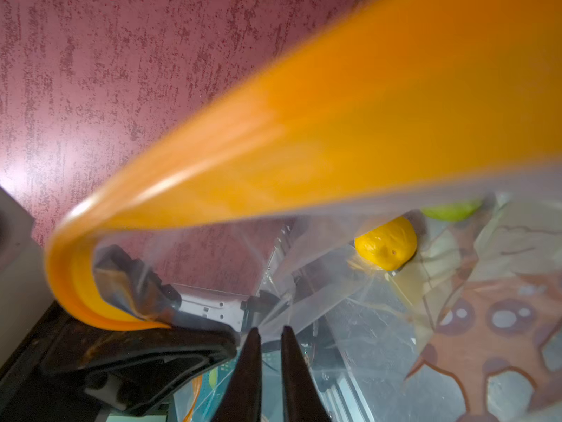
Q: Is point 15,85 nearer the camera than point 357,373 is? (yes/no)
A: No.
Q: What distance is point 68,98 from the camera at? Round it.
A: 48 centimetres.
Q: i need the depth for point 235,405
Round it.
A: 6 centimetres.
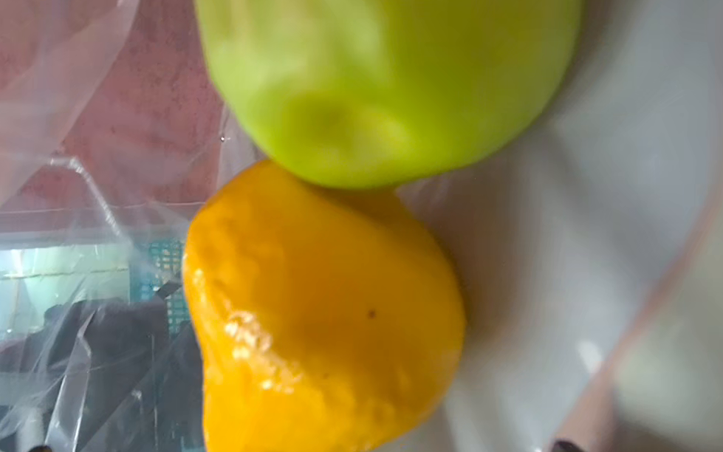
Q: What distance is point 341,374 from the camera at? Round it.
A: 10 centimetres.
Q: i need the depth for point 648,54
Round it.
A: 9 centimetres.
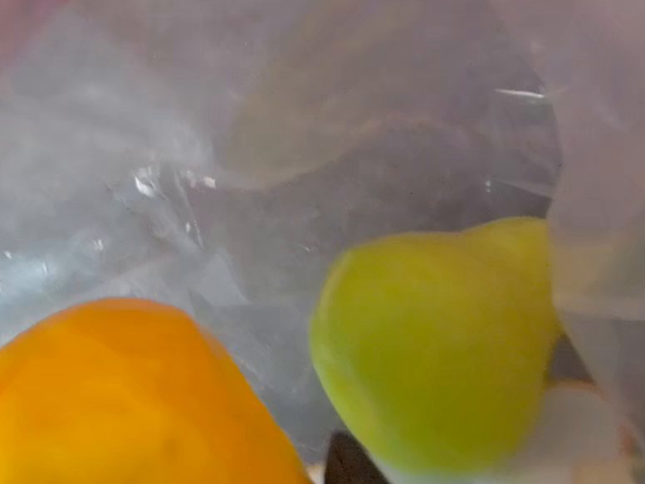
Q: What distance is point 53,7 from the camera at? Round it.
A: 50 centimetres.
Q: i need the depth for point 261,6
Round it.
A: 40 centimetres.
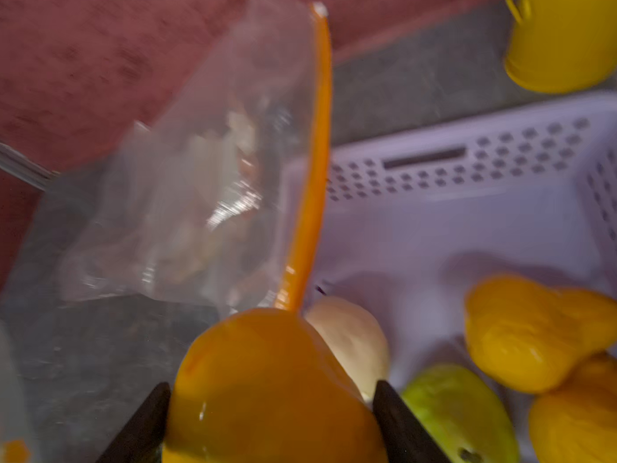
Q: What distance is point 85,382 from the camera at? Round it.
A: 39 centimetres.
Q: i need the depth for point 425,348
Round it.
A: 28 centimetres.
